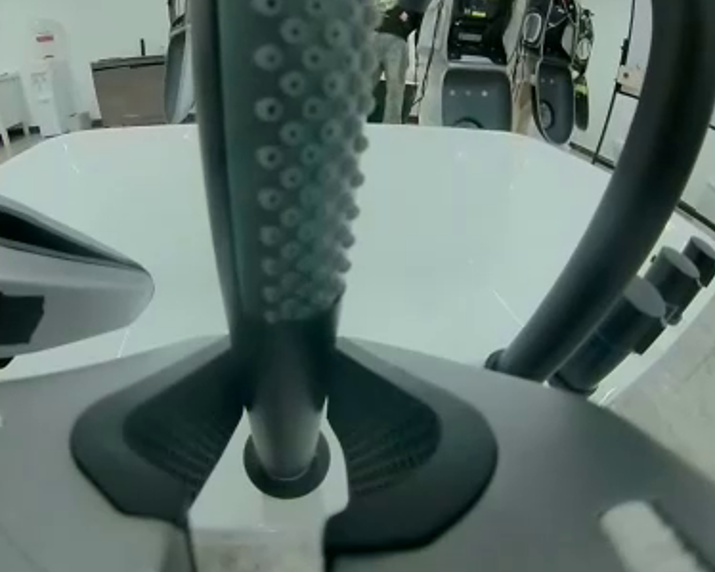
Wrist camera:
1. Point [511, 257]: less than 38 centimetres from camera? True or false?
False
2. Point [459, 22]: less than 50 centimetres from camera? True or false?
False
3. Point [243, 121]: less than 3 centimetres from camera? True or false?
False
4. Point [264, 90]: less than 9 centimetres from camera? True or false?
True
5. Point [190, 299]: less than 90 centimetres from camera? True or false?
True
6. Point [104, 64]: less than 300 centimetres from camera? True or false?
True
